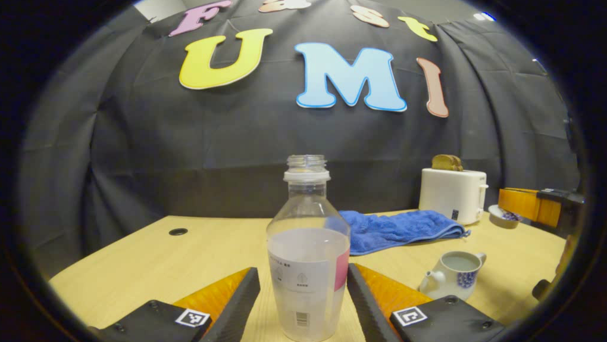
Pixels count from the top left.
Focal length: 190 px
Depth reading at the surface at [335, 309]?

About 11.0 centimeters

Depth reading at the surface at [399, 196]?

About 62.2 centimeters

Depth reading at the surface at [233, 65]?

About 53.6 centimeters

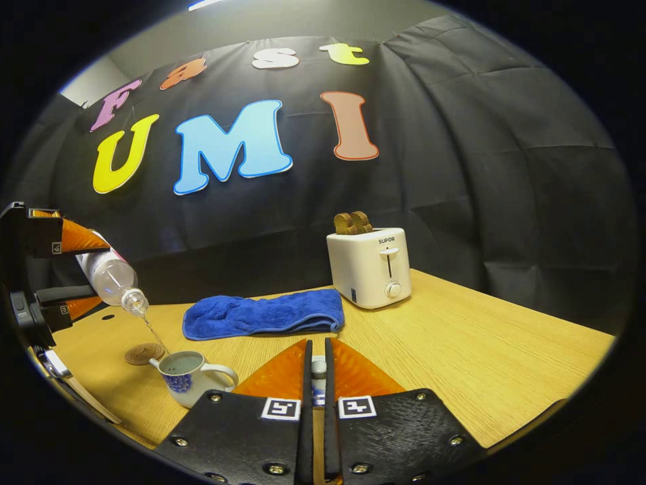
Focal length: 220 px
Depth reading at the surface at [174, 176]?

About 53.7 centimeters

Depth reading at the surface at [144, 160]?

About 50.4 centimeters

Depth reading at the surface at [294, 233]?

About 62.3 centimeters

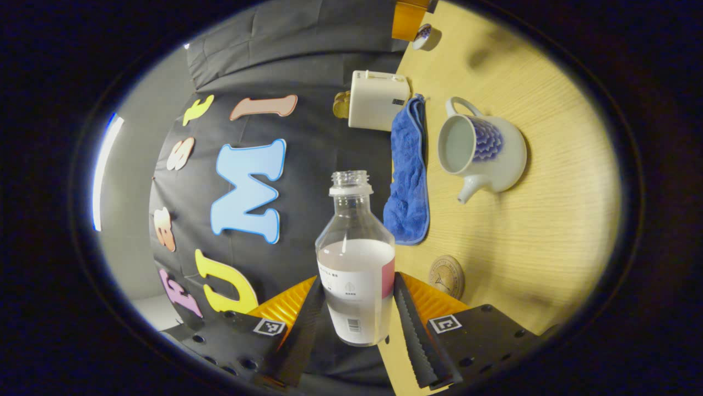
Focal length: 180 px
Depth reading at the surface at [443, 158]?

About 15.4 centimeters

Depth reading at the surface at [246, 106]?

About 59.4 centimeters

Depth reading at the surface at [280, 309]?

About 7.7 centimeters

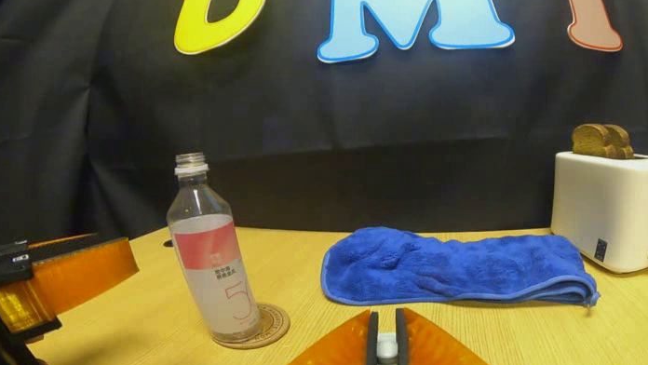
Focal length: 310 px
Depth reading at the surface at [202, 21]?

About 59.4 centimeters

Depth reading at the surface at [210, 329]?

About 25.5 centimeters

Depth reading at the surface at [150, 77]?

About 71.5 centimeters

